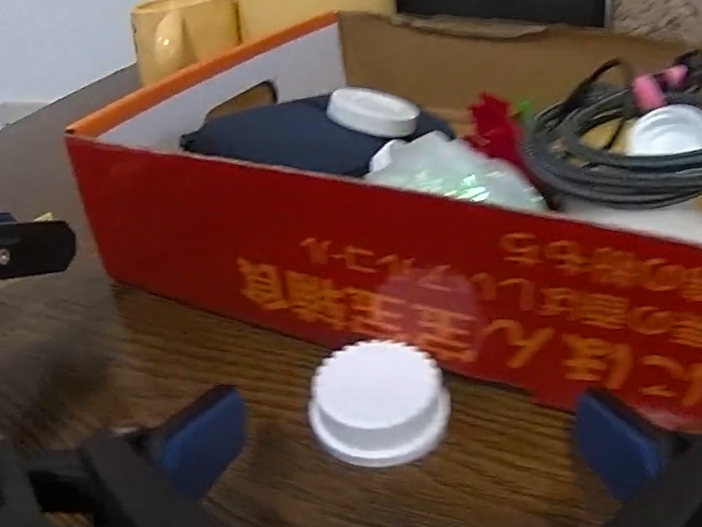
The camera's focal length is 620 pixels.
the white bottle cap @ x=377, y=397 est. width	4.1 cm.
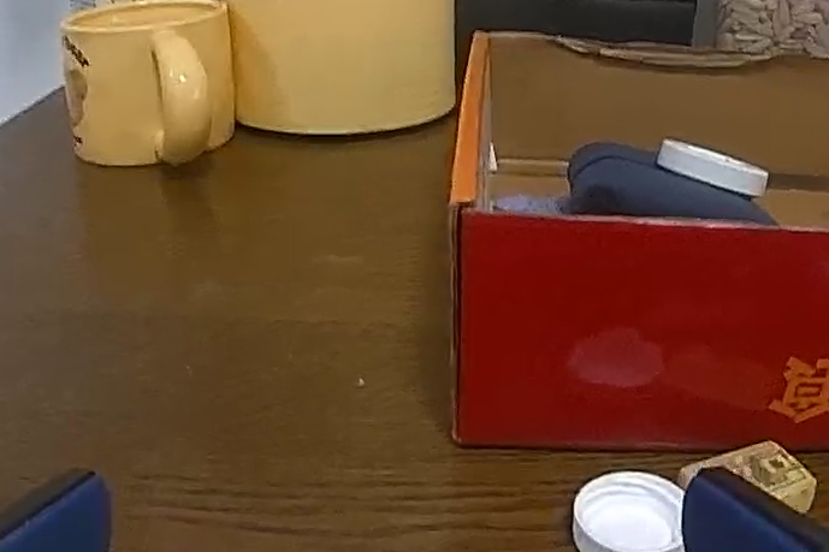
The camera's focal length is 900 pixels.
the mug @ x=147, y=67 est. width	9.2 cm.
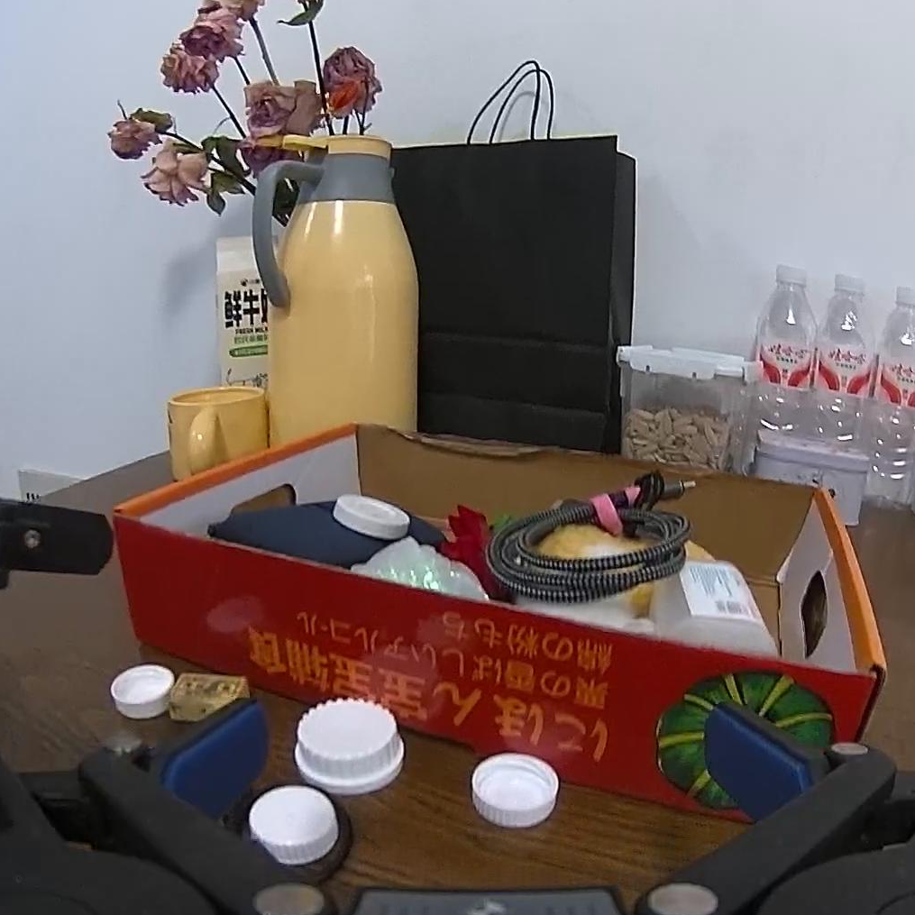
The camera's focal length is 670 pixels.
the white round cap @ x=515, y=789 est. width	3.0 cm.
